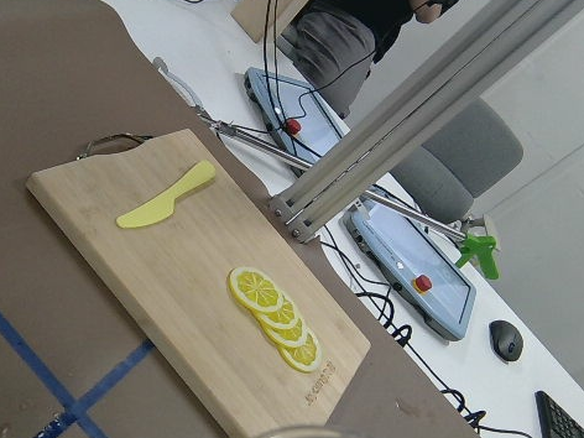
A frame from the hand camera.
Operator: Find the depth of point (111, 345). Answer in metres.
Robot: 0.44m
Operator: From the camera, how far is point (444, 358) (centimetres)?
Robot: 101cm
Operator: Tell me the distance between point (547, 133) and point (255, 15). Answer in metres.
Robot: 1.55m
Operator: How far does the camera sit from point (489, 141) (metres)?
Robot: 2.09m
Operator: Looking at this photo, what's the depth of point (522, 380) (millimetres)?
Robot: 1179mm
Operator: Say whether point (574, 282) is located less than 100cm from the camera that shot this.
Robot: no
